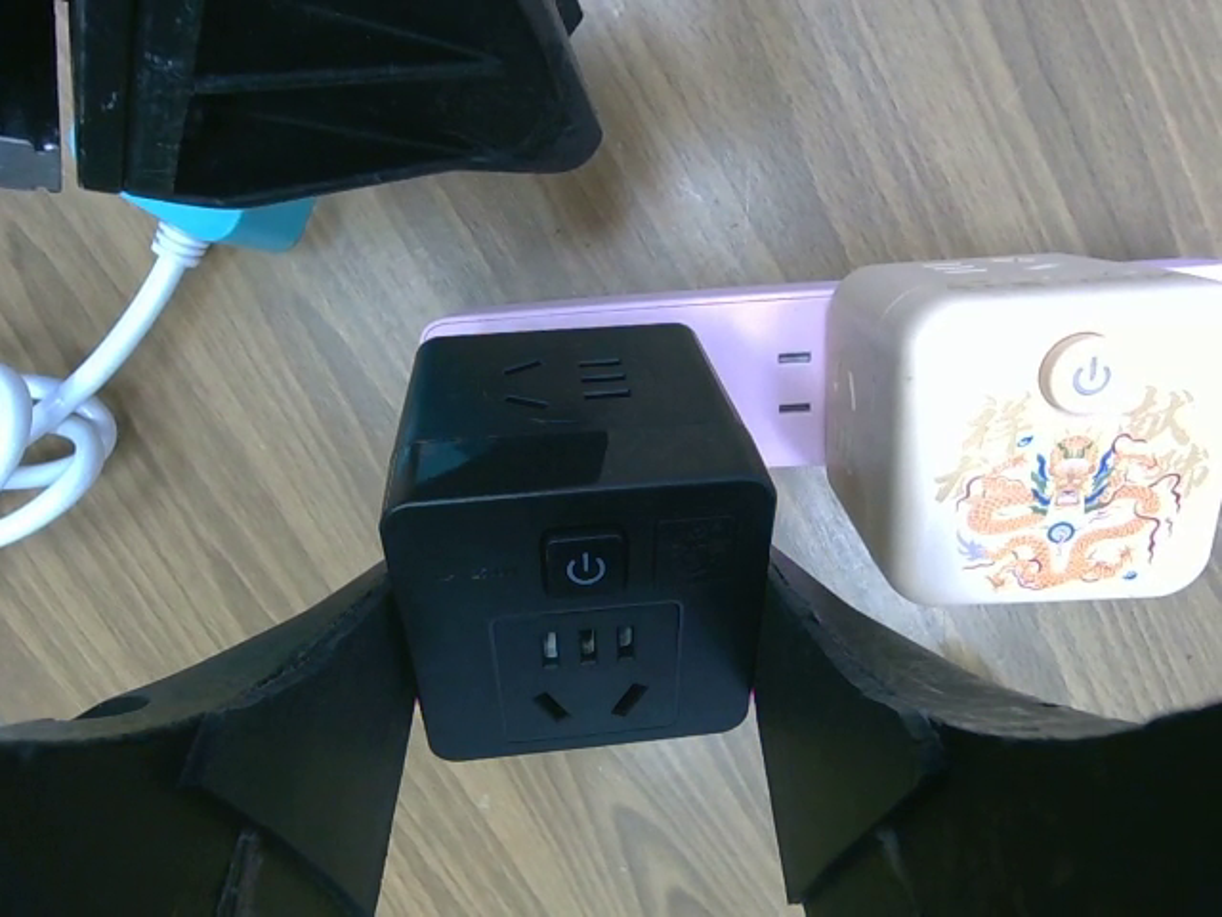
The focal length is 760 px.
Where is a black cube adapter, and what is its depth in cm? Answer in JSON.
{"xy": [579, 514], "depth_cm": 11.0}
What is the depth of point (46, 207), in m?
0.223
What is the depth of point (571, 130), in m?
0.138
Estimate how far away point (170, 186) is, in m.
0.103
